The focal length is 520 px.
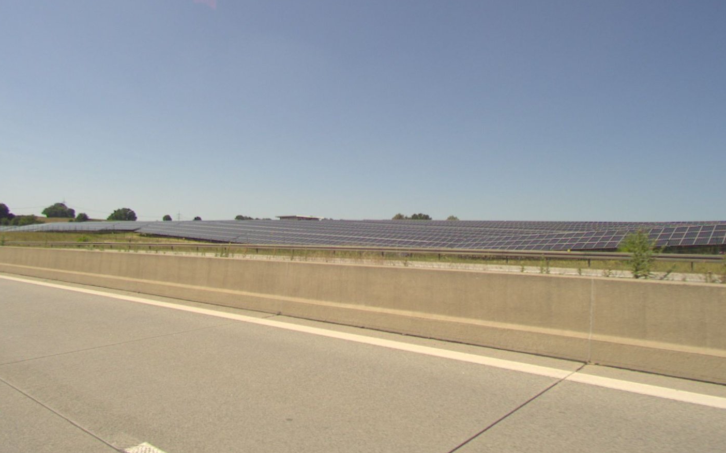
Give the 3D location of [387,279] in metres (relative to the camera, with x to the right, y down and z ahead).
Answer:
(0.34, 0.75, 7.50)

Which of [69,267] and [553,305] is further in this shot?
[69,267]

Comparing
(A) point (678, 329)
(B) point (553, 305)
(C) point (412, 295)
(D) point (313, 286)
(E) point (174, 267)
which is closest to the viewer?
(A) point (678, 329)

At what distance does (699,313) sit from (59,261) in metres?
15.9

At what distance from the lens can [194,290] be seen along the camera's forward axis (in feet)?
34.0

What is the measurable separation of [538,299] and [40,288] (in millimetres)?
12812

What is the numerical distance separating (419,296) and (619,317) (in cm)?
250

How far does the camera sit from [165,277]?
1127 centimetres

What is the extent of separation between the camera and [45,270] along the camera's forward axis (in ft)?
51.1

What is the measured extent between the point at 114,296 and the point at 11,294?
273cm

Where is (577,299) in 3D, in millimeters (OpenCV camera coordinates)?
(2371, 785, 5822)

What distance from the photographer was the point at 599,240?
55.0 metres

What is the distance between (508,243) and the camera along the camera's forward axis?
62.2 metres

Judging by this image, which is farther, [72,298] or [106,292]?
[106,292]

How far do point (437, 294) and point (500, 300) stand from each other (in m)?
0.85

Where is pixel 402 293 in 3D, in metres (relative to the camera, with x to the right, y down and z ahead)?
(0.55, 0.91, 7.26)

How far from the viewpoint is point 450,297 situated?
22.3ft

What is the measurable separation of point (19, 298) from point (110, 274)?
215cm

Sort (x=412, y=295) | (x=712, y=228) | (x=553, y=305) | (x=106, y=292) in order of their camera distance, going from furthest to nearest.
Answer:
(x=712, y=228), (x=106, y=292), (x=412, y=295), (x=553, y=305)

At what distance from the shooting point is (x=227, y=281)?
985 centimetres

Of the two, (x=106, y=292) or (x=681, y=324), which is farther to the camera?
(x=106, y=292)

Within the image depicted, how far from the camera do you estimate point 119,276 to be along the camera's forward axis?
12.6 m

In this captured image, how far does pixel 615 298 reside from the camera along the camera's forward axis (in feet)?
18.4
